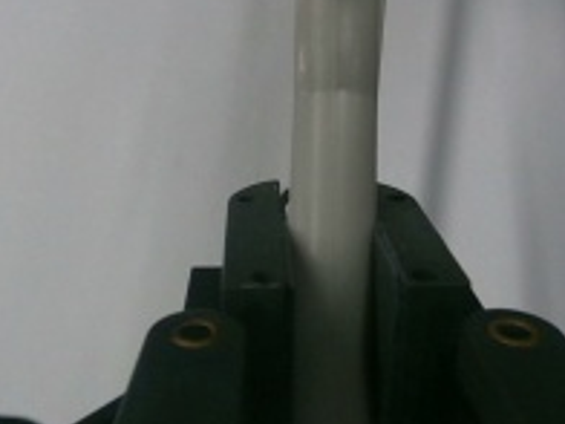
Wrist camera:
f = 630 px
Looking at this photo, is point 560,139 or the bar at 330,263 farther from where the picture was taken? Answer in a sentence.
Between point 560,139 and the bar at 330,263, the one lying at greater depth is point 560,139.
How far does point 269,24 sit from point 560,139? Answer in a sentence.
The distance from point 560,139 to point 269,24 is 14.1 centimetres.
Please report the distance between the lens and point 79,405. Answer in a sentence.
From the lens, point 79,405 is about 23.7 centimetres away.
